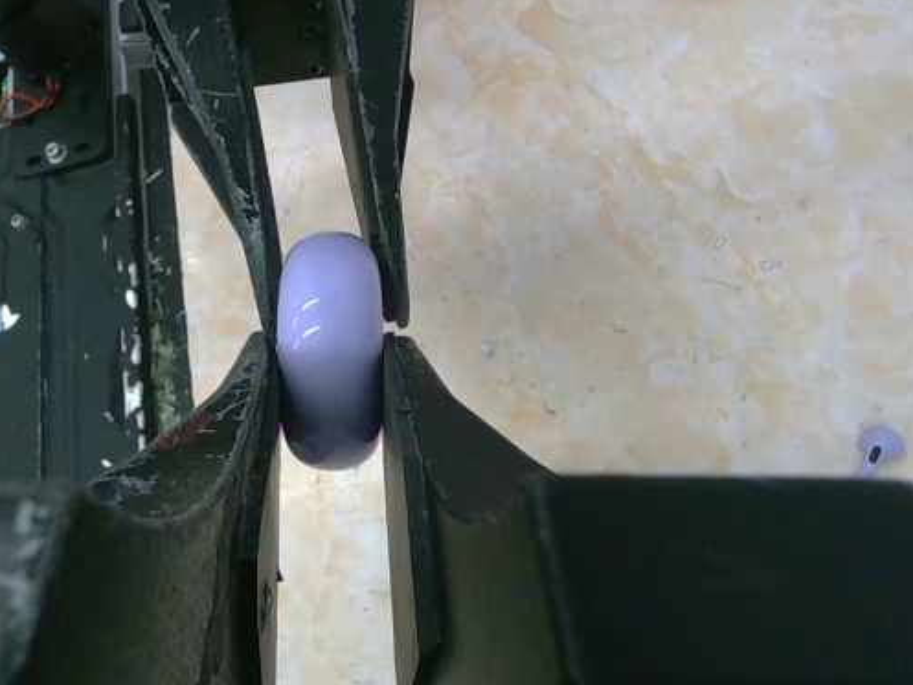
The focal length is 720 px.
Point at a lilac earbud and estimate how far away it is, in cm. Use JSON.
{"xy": [329, 291], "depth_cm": 13.2}
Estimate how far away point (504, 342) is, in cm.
37.2
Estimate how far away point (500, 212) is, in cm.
39.6
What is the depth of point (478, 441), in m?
0.09
